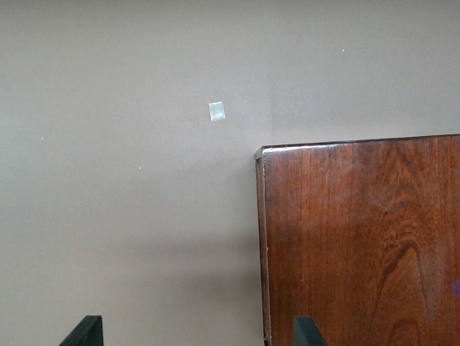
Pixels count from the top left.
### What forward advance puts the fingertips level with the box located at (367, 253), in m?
~0.192 meters

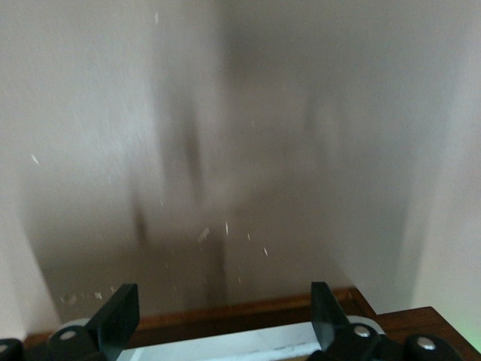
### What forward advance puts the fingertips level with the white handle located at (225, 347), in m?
~0.066 meters

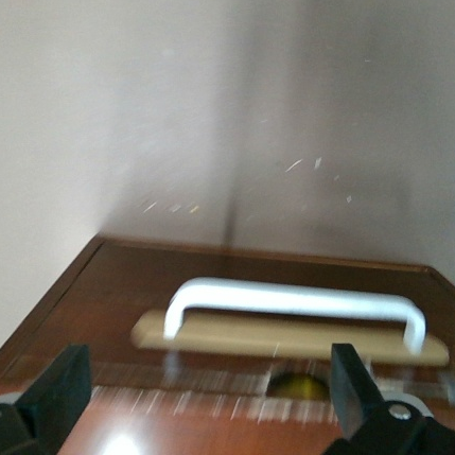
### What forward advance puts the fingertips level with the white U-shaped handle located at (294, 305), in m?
~0.089 meters

